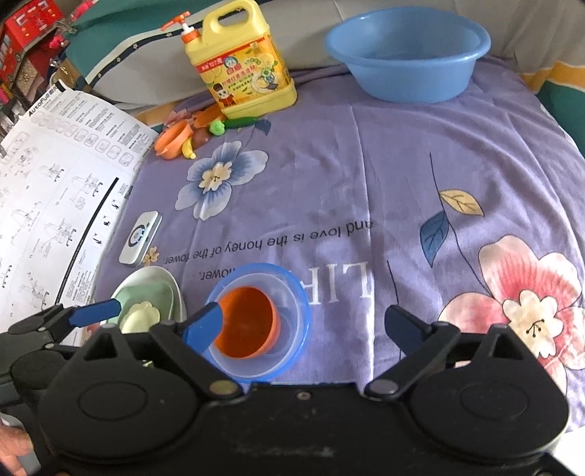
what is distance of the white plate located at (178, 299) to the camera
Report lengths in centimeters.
Maybe 28.2 cm.

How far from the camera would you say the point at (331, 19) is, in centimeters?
It's roughly 41.1 cm from the lens.

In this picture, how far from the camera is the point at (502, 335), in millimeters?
Close to 68 mm.

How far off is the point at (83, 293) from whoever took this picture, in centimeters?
About 41.4 cm from the camera.

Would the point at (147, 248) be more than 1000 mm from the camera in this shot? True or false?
false

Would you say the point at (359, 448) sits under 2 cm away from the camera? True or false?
false

